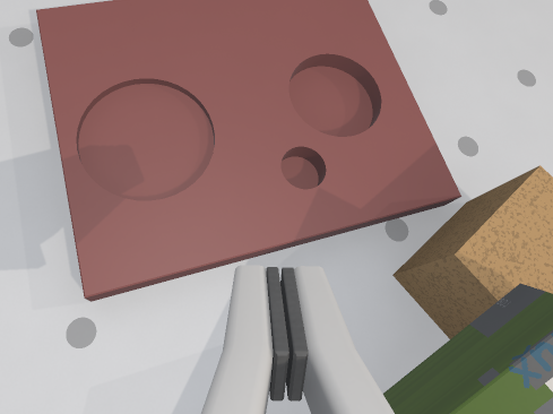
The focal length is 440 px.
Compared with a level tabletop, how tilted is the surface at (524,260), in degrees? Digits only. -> 0
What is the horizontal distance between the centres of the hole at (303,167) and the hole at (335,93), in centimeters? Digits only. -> 4.0
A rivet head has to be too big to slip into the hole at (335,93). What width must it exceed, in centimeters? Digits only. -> 4.2
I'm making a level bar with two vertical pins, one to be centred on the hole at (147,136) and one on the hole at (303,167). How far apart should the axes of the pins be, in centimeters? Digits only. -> 6.4
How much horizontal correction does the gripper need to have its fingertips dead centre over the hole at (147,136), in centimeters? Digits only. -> 7.5
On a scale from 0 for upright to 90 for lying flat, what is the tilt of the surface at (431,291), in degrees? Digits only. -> 0
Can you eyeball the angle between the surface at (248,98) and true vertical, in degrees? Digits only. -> 90
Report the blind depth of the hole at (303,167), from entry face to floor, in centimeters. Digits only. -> 1.0
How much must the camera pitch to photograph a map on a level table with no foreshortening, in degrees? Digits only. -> 21
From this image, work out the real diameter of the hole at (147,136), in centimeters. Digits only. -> 5.4
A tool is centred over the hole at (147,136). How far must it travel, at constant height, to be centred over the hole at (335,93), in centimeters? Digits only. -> 8.4
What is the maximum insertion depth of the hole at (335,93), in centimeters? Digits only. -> 0.9
